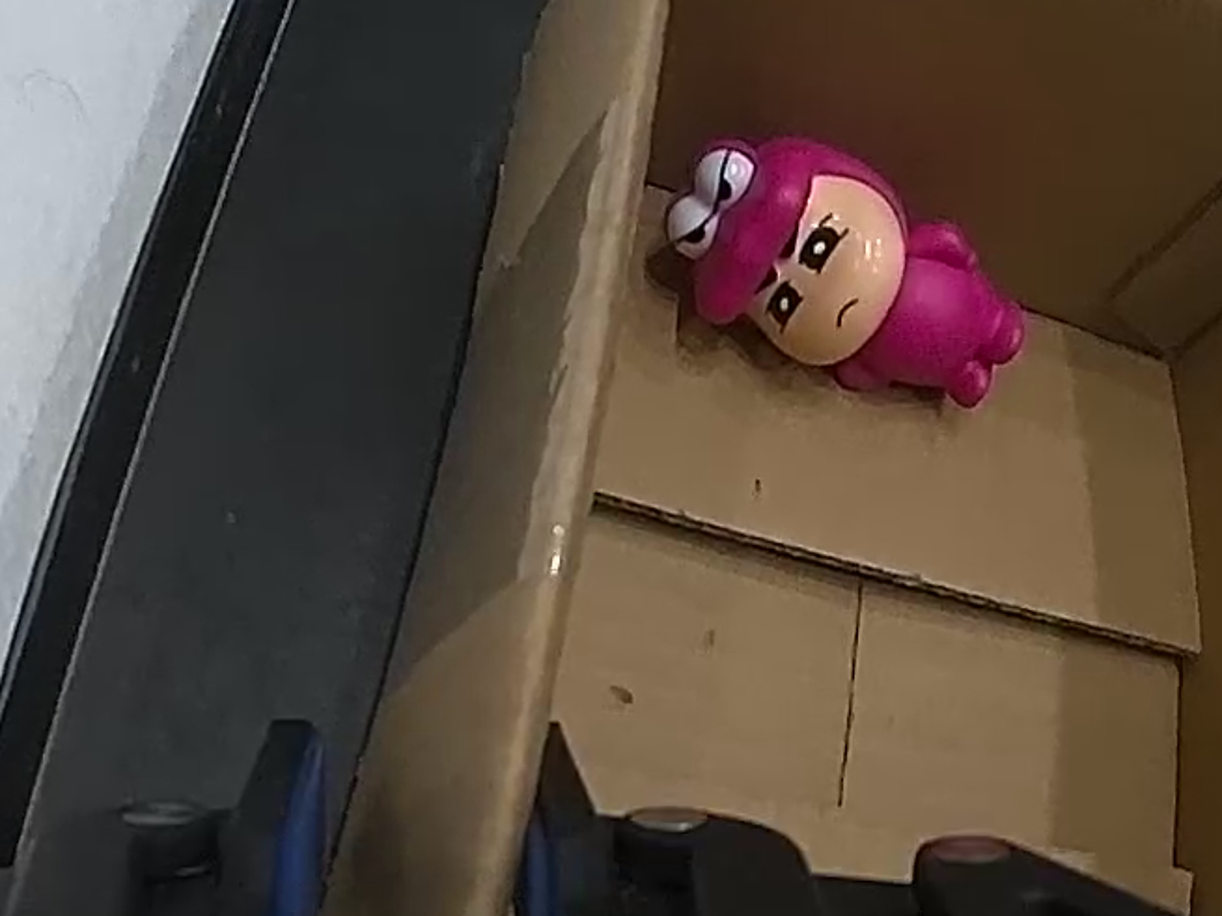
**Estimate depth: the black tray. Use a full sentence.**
Looking through the camera, the black tray is about 20cm away.

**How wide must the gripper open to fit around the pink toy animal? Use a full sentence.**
The span of the pink toy animal from edge to edge is 3cm.

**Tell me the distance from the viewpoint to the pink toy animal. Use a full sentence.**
The camera sees the pink toy animal at a depth of 20cm.

